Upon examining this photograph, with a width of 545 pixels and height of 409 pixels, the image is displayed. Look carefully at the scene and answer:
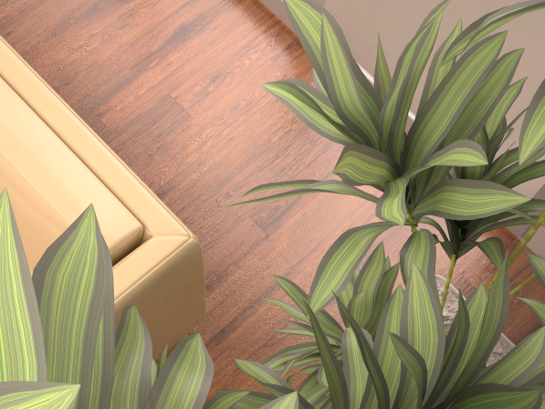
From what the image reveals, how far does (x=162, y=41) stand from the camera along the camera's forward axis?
9.66 feet

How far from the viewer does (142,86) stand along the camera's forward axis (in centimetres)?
286

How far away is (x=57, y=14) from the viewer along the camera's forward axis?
2961mm

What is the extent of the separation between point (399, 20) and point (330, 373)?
58.1 inches

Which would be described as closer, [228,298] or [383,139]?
[383,139]

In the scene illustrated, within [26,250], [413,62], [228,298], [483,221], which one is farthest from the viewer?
[228,298]

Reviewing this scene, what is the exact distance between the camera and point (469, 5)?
2.20m

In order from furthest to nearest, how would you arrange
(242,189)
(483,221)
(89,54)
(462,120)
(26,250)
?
(89,54), (242,189), (26,250), (483,221), (462,120)

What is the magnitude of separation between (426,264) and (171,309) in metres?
0.83

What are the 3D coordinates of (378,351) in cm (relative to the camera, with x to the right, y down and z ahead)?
(18, 25, 134)

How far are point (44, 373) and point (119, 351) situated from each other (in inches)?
14.0

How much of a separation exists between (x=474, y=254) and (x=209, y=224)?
885 millimetres

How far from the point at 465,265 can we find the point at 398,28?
79 cm

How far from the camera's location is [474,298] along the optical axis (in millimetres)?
1259

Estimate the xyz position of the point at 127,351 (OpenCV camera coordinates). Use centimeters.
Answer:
(-17, 17, 93)

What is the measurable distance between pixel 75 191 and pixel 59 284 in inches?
45.1

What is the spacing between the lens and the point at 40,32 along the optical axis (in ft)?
9.60

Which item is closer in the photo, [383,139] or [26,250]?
[383,139]

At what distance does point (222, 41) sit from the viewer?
9.71 feet

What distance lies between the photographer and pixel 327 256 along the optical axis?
133 centimetres

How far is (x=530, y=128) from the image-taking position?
3.57 ft

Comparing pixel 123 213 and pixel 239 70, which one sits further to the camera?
pixel 239 70

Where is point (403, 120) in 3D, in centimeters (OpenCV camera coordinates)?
(21, -13, 131)
